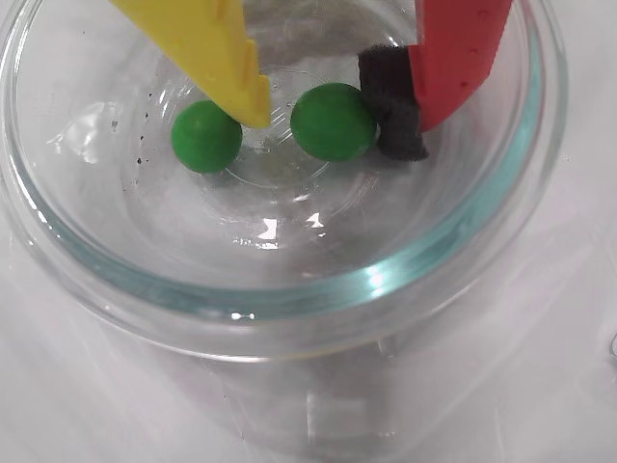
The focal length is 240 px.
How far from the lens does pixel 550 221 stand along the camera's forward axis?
0.111 metres

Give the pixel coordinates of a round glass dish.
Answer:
(462, 260)
